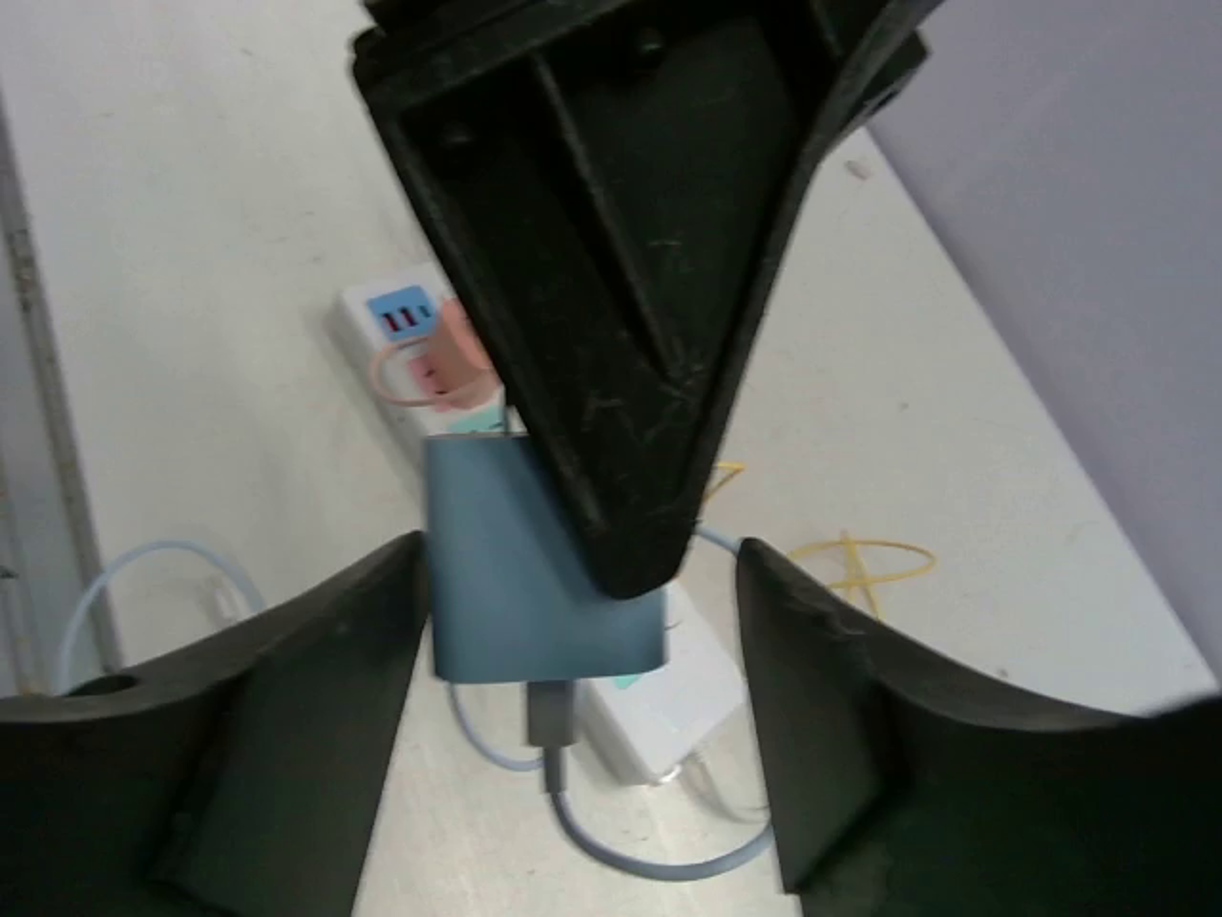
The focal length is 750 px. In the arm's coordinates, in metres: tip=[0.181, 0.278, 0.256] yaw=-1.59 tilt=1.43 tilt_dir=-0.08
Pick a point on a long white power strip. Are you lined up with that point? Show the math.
Long white power strip: pixel (646, 721)
Where the gripper would land if lowered vertically: (579, 553)
Error right in the picture ≈ 0.110 m
Error up in the picture ≈ 0.017 m, ignoring height (the point only appears below the landing spot because of the viewpoint)
Picture right, in the arm's axes = (cos(yaw), sin(yaw)) = (cos(-1.59), sin(-1.59)) = (-0.019, -1.000)
Picture up, in the arm's axes = (-sin(yaw), cos(yaw)) = (1.000, -0.019)
Move = error right × picture right + error up × picture up = 0.110 × (-0.019, -1.000) + 0.017 × (1.000, -0.019) = (0.015, -0.110) m
Target = tip + move = (0.181, 0.278) + (0.015, -0.110) = (0.196, 0.168) m
Length of the move = √(0.015² + (-0.110)²) = 0.111 m
Lined up (within 0.02 m)? 0.111 ≥ 0.02, so no
